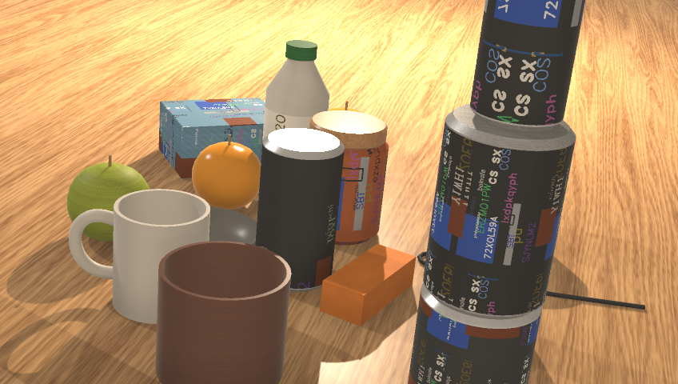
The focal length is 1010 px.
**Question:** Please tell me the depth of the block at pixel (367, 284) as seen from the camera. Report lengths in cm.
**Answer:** approx. 79.0 cm

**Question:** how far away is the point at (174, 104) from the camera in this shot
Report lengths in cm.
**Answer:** approx. 107.9 cm

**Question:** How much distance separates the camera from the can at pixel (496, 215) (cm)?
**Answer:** approx. 55.2 cm

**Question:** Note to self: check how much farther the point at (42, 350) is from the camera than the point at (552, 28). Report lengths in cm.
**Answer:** approx. 18.0 cm

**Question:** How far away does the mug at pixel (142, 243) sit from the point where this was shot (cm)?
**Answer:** approx. 73.2 cm

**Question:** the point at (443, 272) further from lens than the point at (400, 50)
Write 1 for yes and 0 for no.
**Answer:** 0

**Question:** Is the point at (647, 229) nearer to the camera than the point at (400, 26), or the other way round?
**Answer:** the point at (647, 229)

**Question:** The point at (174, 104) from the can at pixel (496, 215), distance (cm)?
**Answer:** approx. 59.8 cm

